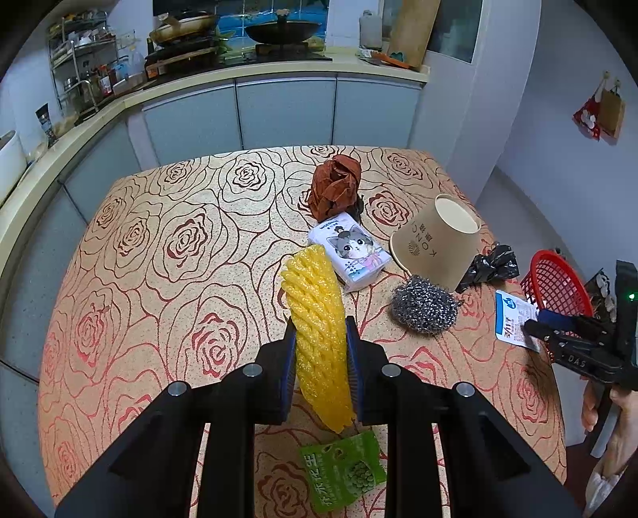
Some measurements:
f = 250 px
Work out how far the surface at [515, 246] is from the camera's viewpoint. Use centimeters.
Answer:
123.3
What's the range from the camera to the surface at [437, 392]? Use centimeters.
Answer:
6.9
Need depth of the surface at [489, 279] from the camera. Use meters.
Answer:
0.224
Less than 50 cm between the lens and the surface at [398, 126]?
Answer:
no
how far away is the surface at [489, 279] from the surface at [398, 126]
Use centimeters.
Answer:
93.9
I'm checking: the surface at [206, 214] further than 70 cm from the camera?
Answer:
no
